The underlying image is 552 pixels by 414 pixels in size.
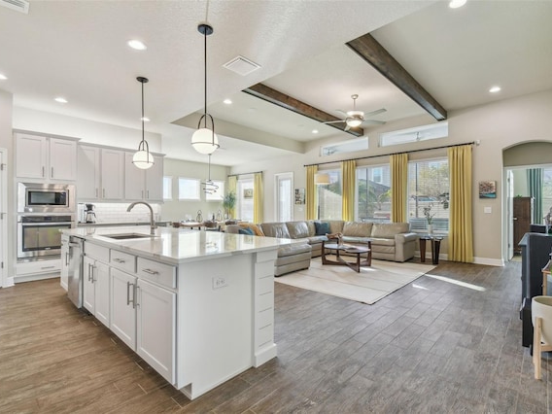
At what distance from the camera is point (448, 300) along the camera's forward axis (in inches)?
144

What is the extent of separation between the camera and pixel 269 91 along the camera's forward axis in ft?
16.6

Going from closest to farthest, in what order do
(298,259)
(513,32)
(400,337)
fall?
(400,337) < (513,32) < (298,259)

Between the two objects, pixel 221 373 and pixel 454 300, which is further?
pixel 454 300

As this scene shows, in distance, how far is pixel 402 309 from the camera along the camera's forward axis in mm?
3351

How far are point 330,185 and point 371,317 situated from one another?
6017 millimetres

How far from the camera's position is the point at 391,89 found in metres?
5.13

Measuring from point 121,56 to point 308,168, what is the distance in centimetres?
642

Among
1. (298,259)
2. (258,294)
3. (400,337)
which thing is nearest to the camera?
(258,294)

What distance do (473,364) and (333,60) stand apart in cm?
395

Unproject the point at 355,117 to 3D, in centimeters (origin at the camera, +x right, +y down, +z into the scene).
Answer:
(144, -163, 505)

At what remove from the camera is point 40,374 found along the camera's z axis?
2101 mm

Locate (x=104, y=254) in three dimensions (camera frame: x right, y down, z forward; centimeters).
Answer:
(-162, 45, 267)

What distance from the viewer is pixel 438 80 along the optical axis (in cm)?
482

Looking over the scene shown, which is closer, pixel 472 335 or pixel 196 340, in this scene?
pixel 196 340

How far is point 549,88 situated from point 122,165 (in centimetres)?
850

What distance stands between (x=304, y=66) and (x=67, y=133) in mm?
4780

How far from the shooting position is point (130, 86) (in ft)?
13.6

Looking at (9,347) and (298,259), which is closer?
(9,347)

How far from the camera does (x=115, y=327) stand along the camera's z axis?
2.48 meters

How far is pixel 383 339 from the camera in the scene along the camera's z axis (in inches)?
102

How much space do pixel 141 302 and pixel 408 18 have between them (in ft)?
13.2

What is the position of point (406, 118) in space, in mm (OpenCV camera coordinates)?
(3269, -2221, 6913)
